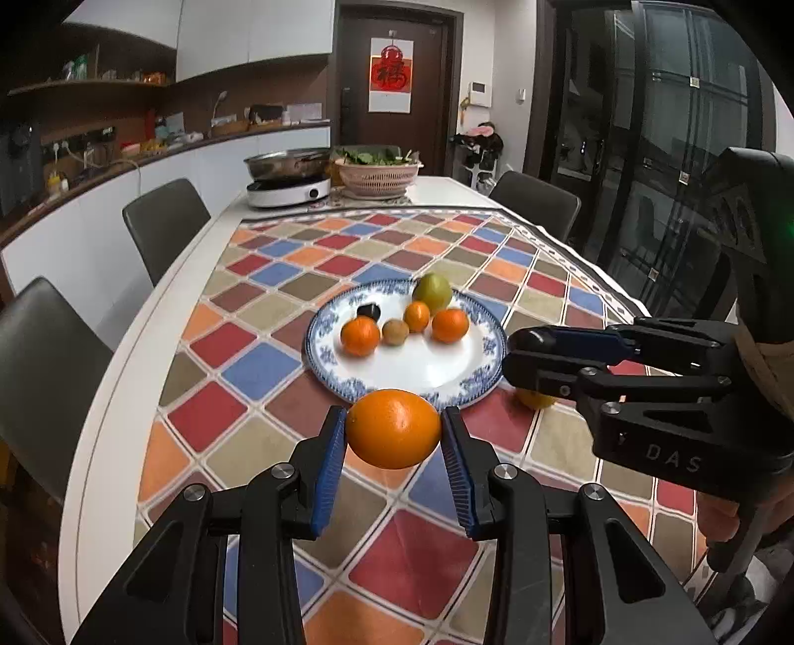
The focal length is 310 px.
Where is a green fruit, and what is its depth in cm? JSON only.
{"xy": [433, 292], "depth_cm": 34.7}
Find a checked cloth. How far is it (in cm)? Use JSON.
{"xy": [258, 367], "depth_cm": 29.7}
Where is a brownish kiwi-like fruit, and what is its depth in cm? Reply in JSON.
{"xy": [395, 331], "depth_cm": 31.7}
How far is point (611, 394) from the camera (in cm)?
9.0
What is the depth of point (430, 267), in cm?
47.9
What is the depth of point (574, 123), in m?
1.767
